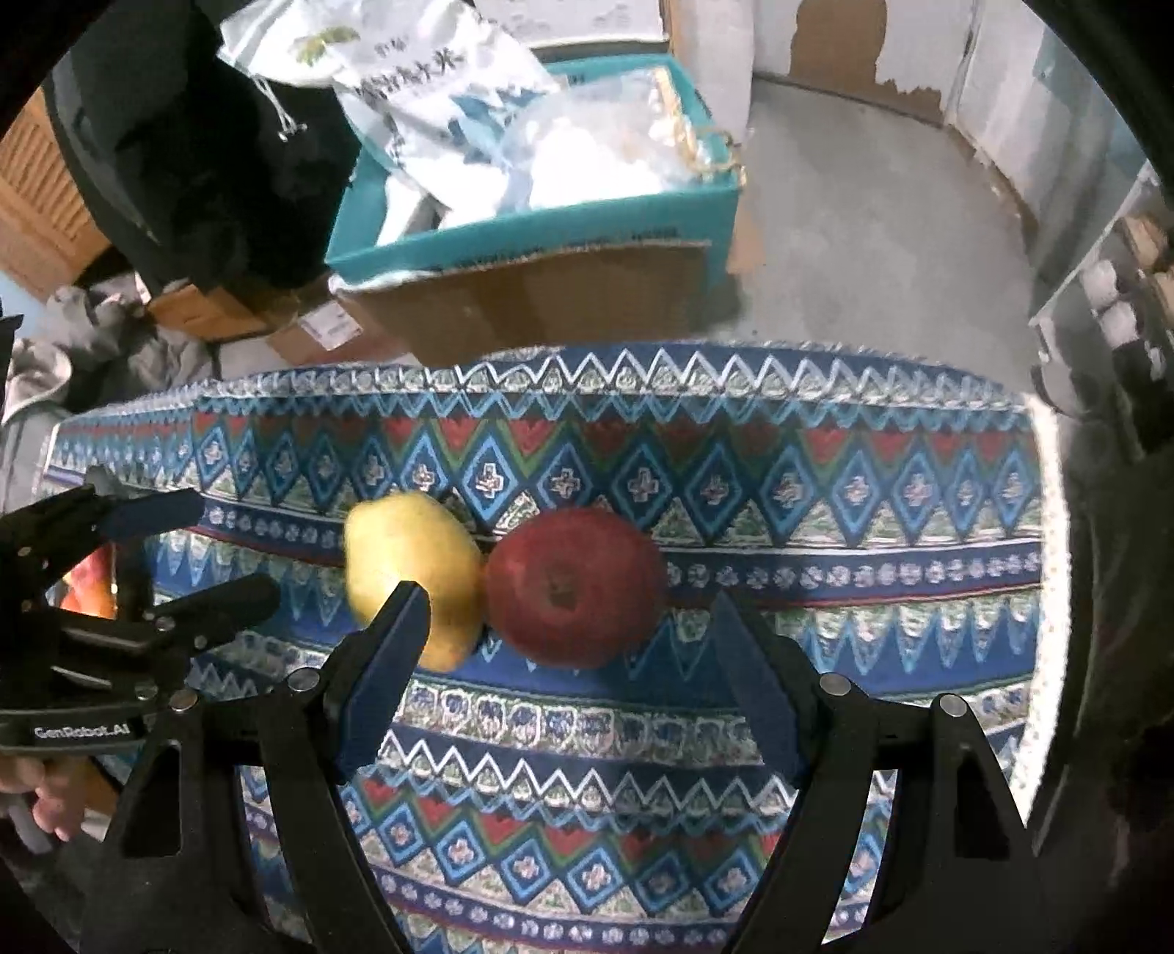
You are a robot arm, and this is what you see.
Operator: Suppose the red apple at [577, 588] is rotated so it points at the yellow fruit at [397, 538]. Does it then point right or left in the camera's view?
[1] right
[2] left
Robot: 2
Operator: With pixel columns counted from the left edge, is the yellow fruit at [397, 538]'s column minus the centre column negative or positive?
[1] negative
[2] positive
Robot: 1
